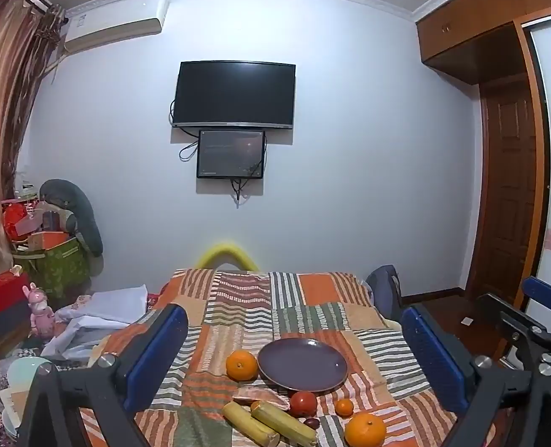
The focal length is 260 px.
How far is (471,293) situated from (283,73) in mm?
2346

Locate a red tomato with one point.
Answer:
(302,403)

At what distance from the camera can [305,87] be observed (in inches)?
58.93

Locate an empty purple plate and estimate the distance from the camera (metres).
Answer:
(302,364), 0.495 metres

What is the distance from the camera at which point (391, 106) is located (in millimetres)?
1583

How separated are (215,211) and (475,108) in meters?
2.365

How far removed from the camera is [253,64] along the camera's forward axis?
1362mm

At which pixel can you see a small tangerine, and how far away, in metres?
[344,407], 0.354 metres

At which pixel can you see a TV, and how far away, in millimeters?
[234,94], 1381 millimeters

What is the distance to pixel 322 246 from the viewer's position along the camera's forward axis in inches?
66.33

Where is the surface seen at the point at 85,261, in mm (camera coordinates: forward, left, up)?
(1385, 1286, -237)

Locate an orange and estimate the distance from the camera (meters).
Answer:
(241, 365), 0.441 meters

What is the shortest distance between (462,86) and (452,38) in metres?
0.678

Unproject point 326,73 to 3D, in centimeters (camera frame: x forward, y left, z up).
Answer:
(149.2, -31.9, 100.6)

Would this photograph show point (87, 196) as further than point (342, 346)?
Yes

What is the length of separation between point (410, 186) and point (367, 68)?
91.9 centimetres

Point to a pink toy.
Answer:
[40, 310]

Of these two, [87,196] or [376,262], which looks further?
[376,262]

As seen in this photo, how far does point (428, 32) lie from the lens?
53.23 inches

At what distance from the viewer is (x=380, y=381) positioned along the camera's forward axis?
41.9cm

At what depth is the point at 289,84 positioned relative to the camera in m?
1.414

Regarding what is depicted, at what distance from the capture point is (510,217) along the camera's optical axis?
1396 mm

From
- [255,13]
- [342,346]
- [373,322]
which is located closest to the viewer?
[342,346]
